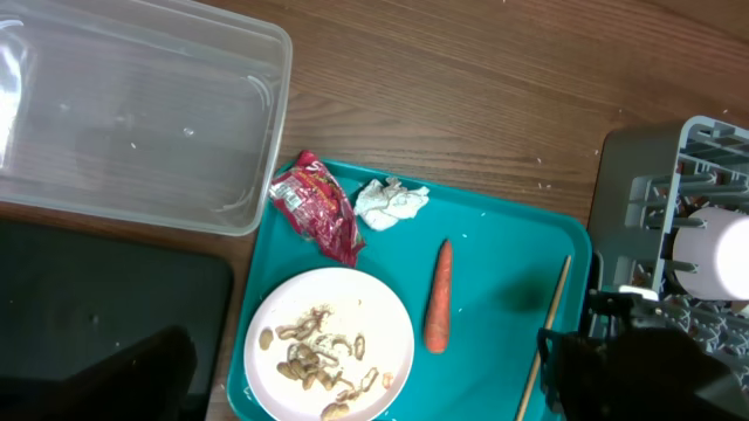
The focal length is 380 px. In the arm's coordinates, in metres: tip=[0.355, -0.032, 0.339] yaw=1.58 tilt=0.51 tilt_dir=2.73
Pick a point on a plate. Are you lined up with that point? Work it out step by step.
Plate: at (339, 290)
Spot straight below the gripper: (306, 242)
Gap right in the image: about 0.038 m
Gap up in the image: about -0.053 m
Image right, in the arm's axes = (cos(yaw), sin(yaw)) = (cos(1.58), sin(1.58)) = (-0.009, 1.000)
Image up, in the arm's axes = (-sin(yaw), cos(yaw)) = (-1.000, -0.009)
Move = gap right * image right + gap up * image up = 0.038 * (-0.009, 1.000) + (-0.053) * (-1.000, -0.009) = (0.053, 0.038) m
Goal = tip + move = (0.355, -0.032) + (0.053, 0.038) = (0.408, 0.006) m
Length of the move = sqrt(0.053^2 + 0.038^2) = 0.065 m
Lined up (within 0.02 m)? 0.065 >= 0.02, so no
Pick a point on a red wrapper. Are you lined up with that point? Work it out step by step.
Red wrapper: at (308, 197)
Spot straight below the gripper: (306, 242)
Gap right in the image: about 0.000 m
Gap up in the image: about 0.050 m
Image right, in the arm's axes = (cos(yaw), sin(yaw)) = (cos(1.58), sin(1.58)) = (-0.009, 1.000)
Image up, in the arm's axes = (-sin(yaw), cos(yaw)) = (-1.000, -0.009)
Move = gap right * image right + gap up * image up = 0.000 * (-0.009, 1.000) + 0.050 * (-1.000, -0.009) = (-0.050, 0.000) m
Goal = tip + move = (0.355, -0.032) + (-0.050, 0.000) = (0.305, -0.032) m
Length of the move = sqrt((-0.050)^2 + 0.000^2) = 0.050 m
Lined up (within 0.02 m)? 0.050 >= 0.02, so no
